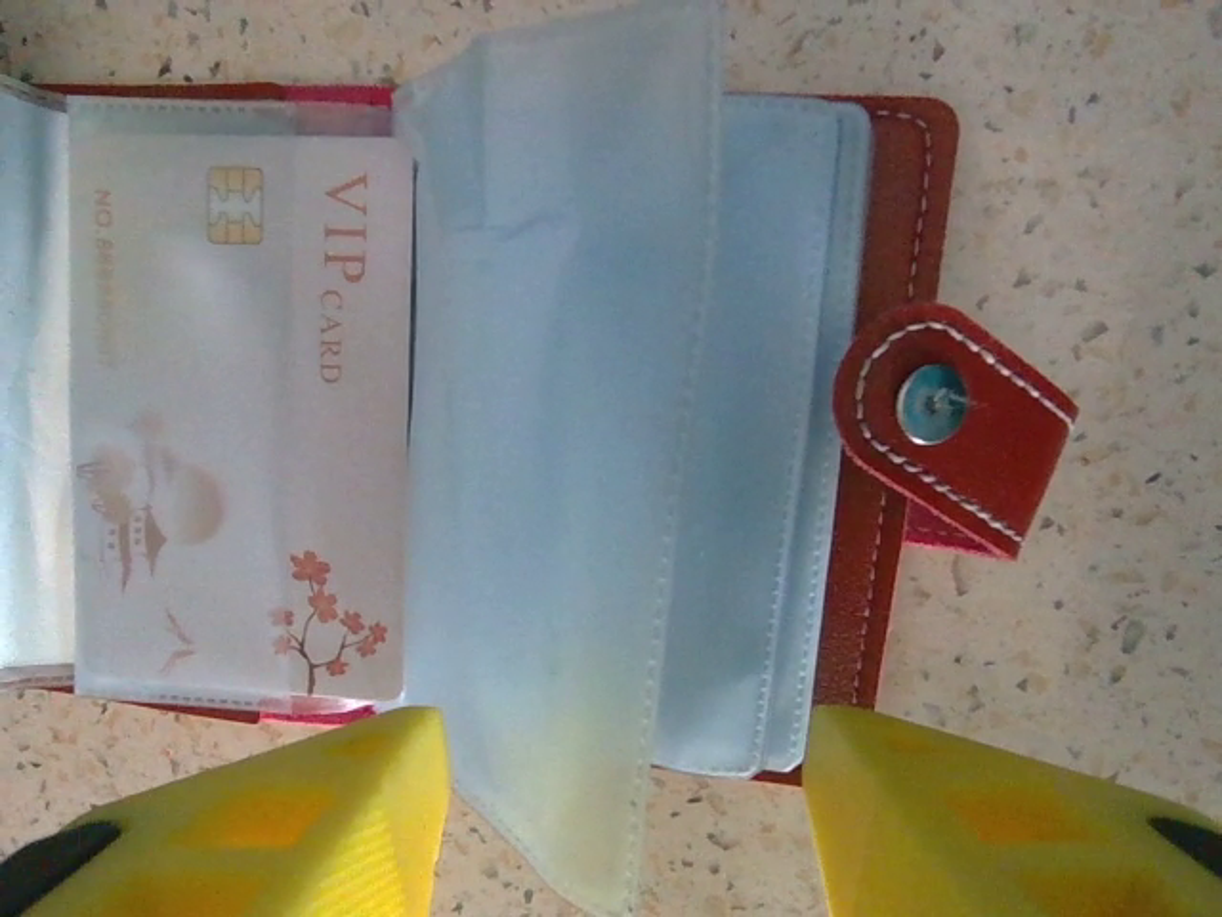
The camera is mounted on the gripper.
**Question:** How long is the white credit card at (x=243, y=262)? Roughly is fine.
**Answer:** 0.09 m

